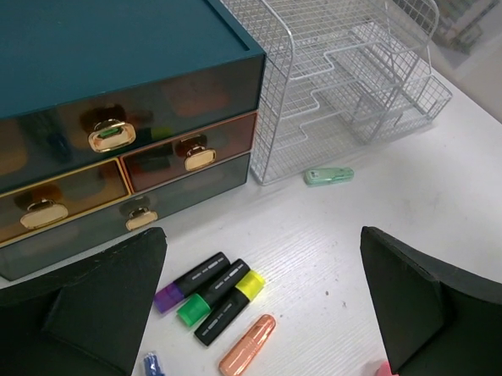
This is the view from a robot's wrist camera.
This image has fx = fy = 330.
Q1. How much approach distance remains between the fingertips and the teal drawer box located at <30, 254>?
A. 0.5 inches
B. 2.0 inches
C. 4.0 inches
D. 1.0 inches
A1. C

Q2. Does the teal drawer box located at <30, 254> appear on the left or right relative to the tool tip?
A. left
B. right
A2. A

